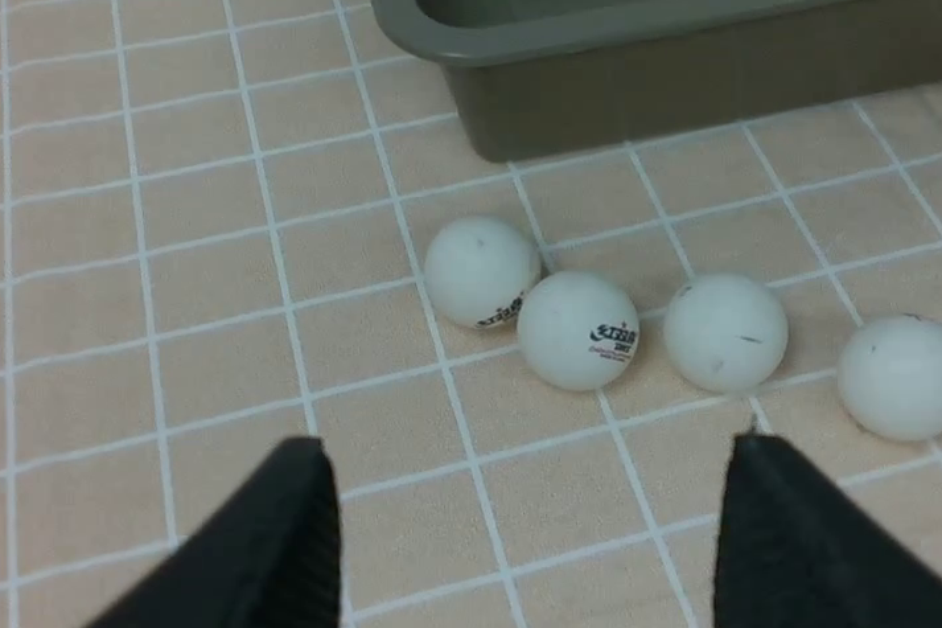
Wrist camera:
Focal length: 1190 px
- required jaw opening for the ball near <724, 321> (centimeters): 3.9
